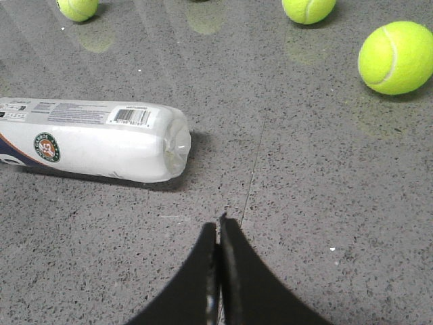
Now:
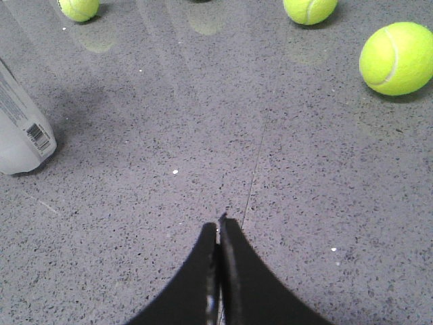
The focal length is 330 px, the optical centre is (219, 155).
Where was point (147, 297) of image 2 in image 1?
[145, 297]
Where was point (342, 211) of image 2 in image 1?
[340, 211]
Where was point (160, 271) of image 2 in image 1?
[158, 271]
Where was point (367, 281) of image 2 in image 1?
[365, 280]
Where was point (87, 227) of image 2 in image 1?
[86, 228]
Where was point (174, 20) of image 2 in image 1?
[173, 20]
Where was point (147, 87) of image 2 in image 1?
[146, 86]
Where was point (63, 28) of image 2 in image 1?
[62, 28]
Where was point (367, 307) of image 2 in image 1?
[365, 307]
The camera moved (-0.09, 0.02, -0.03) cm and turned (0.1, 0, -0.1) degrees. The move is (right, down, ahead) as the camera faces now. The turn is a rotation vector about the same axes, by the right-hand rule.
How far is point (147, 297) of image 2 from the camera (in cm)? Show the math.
Match in image 1: (145, 297)
Lens distortion: small
Corrected for the turn = (145, 297) rotated by (-0.1, 0, 0.1) degrees = (145, 298)
Shift in x = 145 − 147 = -2 px, too small to triangulate
Depth ≈ 25.2 cm
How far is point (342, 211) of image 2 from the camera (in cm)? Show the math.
Match in image 1: (340, 211)
Lens distortion: small
Corrected for the turn = (340, 211) rotated by (-0.1, 0, 0.1) degrees = (340, 212)
Shift in x = 340 − 342 = -2 px, too small to triangulate
Depth ≈ 26.3 cm
